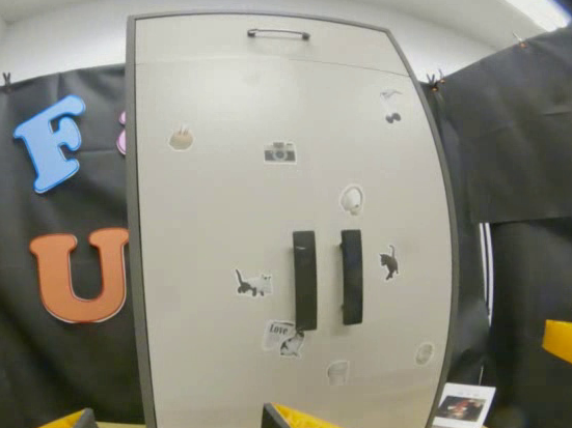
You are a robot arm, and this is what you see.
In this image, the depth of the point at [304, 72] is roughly 0.503m.
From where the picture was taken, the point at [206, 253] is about 0.407m away.
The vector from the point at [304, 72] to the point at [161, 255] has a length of 0.396m.
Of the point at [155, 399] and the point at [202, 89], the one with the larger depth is the point at [202, 89].
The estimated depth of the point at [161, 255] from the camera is 0.392m.
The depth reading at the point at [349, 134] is 0.497m.
